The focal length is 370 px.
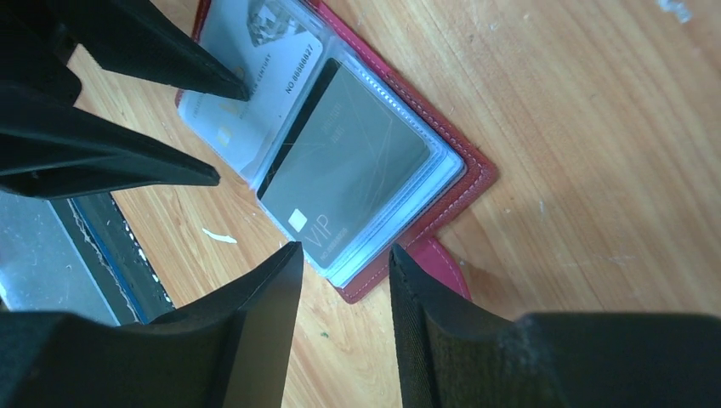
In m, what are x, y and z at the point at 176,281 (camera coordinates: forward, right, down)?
(0.295, -0.146, 0.065)

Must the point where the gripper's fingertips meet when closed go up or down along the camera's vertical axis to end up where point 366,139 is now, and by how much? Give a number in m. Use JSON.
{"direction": "up", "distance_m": 0.045}

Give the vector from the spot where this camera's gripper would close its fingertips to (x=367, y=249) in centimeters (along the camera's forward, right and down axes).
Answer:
(1.8, 1.1, 0.2)

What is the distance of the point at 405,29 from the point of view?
5.47 inches

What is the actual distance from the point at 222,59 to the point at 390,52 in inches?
3.37

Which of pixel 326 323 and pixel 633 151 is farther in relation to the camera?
pixel 326 323

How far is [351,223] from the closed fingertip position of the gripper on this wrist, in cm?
2.0

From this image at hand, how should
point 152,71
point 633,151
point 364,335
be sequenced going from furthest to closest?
point 364,335 → point 152,71 → point 633,151

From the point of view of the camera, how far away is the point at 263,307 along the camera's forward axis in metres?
0.087

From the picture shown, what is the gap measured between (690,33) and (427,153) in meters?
0.080

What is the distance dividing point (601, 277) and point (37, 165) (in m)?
0.211

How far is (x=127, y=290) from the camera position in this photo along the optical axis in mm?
347

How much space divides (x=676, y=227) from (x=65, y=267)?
0.536 metres

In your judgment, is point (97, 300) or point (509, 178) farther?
point (97, 300)

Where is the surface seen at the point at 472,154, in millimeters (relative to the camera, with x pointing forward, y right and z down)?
(135, 43, -18)

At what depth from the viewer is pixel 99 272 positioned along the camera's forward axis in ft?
1.202

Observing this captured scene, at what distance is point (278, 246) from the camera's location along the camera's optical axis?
215 millimetres

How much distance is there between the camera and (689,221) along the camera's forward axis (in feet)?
0.364

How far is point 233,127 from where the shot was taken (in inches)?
7.42

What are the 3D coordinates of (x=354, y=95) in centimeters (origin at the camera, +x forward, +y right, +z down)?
(14.5, -0.1, -4.2)

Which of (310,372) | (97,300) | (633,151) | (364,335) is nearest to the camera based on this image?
(633,151)

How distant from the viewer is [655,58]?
104mm

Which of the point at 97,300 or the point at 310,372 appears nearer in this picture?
the point at 310,372

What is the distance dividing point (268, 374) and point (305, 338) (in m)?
0.142

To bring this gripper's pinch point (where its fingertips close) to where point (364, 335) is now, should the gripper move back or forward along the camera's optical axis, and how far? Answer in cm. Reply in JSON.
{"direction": "forward", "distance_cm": 5.0}

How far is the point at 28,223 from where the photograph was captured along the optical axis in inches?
17.52

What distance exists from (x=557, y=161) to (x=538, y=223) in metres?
0.024
